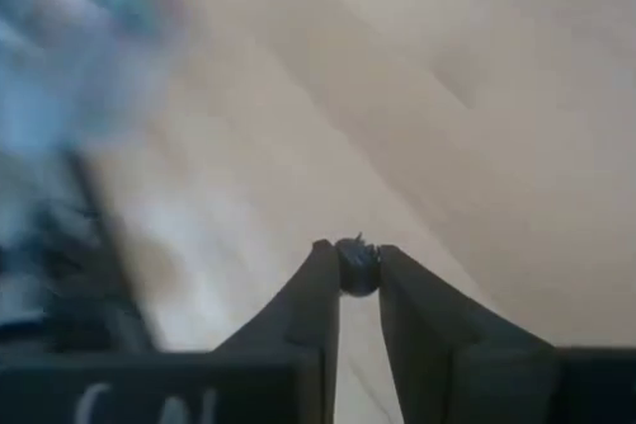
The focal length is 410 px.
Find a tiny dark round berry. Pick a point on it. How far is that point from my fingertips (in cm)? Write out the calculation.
Where the fingertips would meet: pixel (365, 265), depth ≈ 10.9 cm
Tiny dark round berry: pixel (357, 272), depth ≈ 10.4 cm
Forward = object depth − fingertip depth = 10.4 − 10.9 = -0.5 cm
Right of the fingertips ≈ -0.3 cm
Down from the fingertips ≈ 0.1 cm
Total distance = √(forward² + right² + down²) = √((-0.5)² + (-0.3)² + 0.1²) = 0.6 cm
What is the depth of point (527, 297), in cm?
14.5
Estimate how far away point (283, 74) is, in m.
0.244
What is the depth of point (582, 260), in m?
0.137
